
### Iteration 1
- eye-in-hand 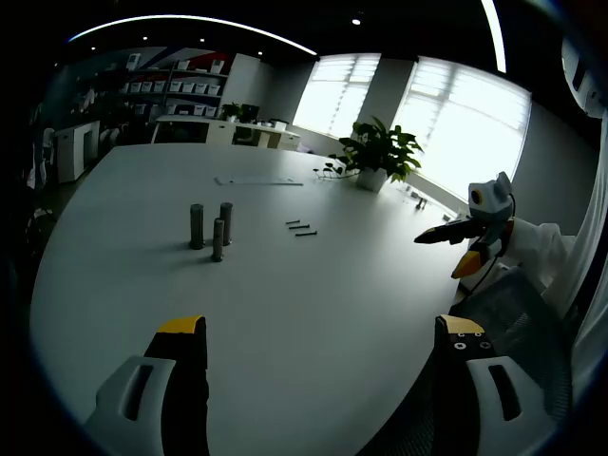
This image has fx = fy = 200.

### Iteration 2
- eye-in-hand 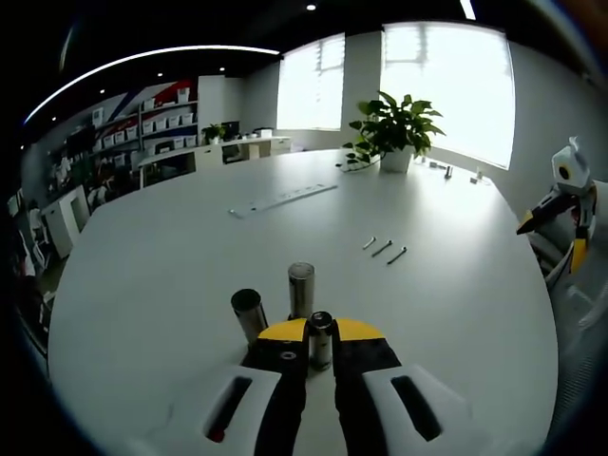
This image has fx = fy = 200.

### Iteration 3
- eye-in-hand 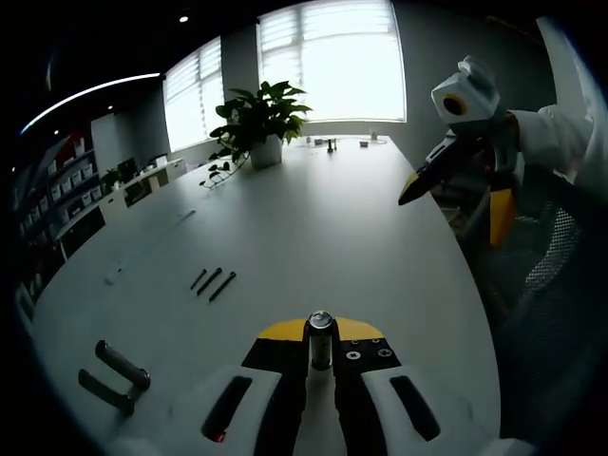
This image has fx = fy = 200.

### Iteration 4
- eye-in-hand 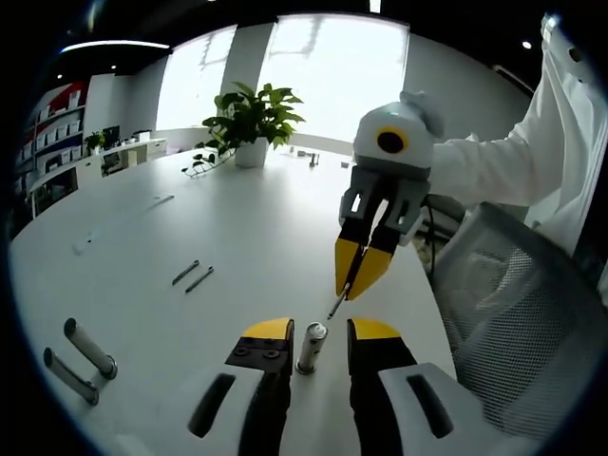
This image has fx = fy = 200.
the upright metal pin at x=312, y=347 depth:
11.9 centimetres
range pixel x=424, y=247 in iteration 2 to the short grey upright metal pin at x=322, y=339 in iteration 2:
25.2 centimetres
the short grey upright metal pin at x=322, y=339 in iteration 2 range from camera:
11.1 centimetres
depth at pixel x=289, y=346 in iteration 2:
7.6 centimetres
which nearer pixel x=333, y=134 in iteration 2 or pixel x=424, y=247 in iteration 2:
pixel x=424, y=247 in iteration 2
